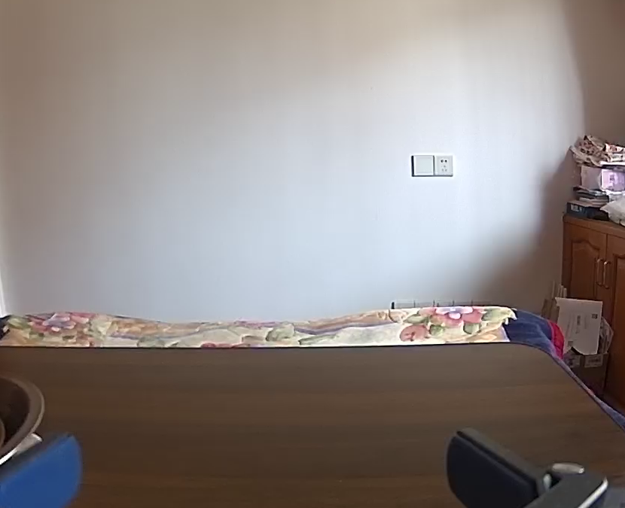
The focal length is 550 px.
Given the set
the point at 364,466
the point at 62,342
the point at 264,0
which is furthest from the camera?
the point at 264,0

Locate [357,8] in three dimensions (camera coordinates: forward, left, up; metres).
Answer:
(2.124, -0.194, 1.005)

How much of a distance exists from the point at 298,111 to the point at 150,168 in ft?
2.137

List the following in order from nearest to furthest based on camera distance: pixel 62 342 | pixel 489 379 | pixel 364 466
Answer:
pixel 364 466, pixel 489 379, pixel 62 342

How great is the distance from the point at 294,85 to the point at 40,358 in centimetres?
182.3

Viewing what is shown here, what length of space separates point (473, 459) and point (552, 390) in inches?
14.84

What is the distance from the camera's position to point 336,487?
313 millimetres

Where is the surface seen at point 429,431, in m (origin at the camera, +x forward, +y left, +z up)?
(0.379, -0.085, -0.125)

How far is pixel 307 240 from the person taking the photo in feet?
7.433

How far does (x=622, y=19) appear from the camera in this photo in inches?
81.23

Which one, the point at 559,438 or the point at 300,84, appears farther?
the point at 300,84

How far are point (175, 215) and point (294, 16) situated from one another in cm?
95.8

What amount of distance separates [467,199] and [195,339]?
1.311 meters

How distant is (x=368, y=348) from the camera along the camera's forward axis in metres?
0.559

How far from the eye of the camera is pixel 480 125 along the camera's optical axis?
2.175 meters

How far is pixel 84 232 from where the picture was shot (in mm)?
2279

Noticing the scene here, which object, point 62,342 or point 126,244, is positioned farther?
point 126,244

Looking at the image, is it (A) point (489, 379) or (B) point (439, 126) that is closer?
(A) point (489, 379)

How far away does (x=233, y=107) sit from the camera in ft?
7.199

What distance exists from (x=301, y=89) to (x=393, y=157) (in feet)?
1.498

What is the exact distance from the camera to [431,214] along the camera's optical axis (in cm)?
223.5

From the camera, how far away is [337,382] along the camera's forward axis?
47.7cm

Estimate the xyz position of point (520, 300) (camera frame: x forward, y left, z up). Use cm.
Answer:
(226.7, -89.3, -18.5)
